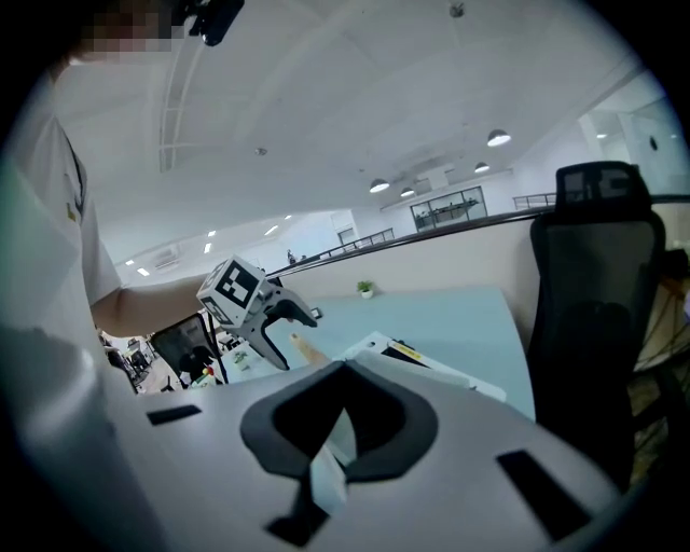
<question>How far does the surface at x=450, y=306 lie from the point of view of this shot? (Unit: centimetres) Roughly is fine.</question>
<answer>56 centimetres.</answer>
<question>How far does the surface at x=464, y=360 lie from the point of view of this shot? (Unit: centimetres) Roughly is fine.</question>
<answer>32 centimetres.</answer>
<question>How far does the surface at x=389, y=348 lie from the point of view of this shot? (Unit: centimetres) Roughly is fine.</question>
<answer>36 centimetres.</answer>
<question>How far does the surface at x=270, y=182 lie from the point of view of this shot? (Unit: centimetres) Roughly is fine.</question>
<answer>311 centimetres.</answer>
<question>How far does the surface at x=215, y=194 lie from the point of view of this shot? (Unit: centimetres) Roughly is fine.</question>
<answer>242 centimetres.</answer>
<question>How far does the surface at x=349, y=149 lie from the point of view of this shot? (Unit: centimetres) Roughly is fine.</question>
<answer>346 centimetres.</answer>
